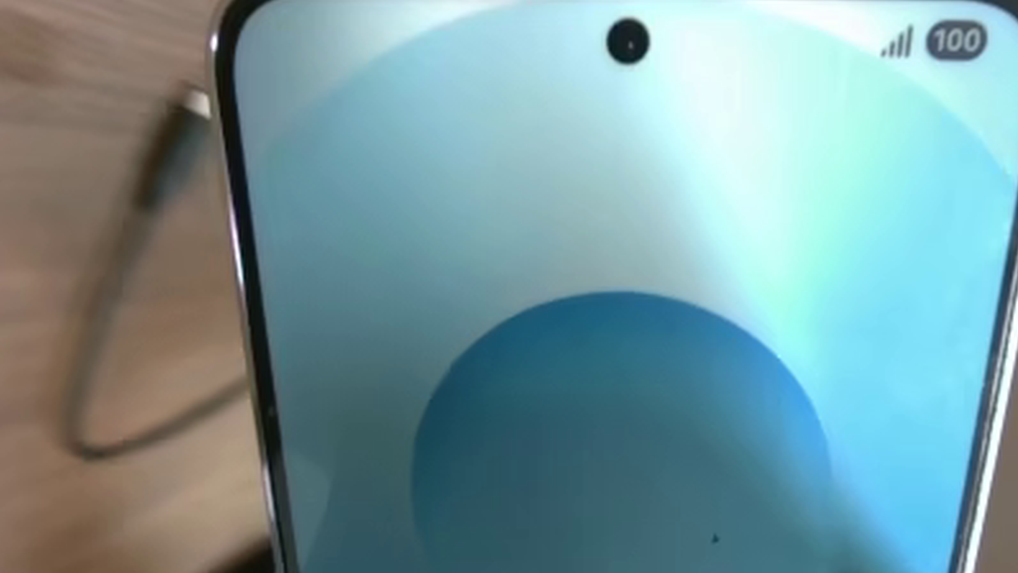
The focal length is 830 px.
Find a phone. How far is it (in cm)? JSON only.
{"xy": [640, 195], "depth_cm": 7.3}
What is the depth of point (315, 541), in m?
0.086
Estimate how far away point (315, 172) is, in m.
0.073
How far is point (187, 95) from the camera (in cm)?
23.2
